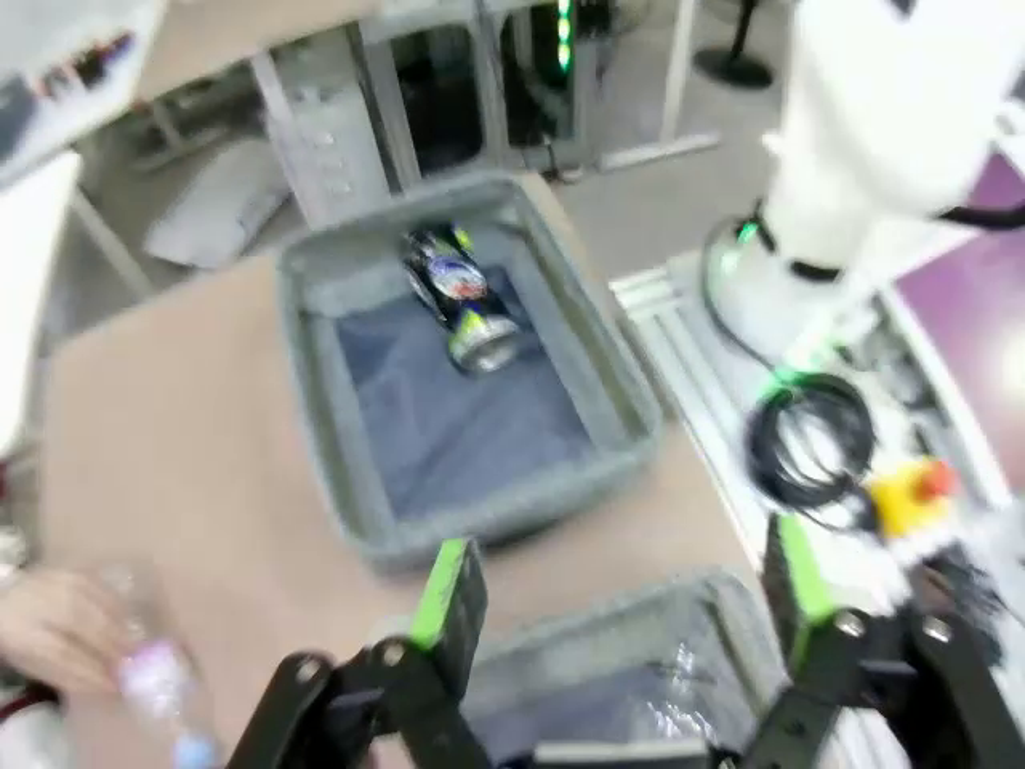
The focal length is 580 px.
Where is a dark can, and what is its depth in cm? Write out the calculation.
Position in the image: (450, 284)
Edges: (433, 312), (485, 283)
Apparent size = √((485 - 433)² + (312 - 283)²) = 60 px
Physical size ≈ 4.8 cm
Distance from the camera = focal length · physical size / apparent size = 580 · 4.8 / 60 = 46.4 cm
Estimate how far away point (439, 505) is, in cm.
42.8
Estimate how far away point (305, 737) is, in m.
0.082
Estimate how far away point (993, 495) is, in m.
0.491
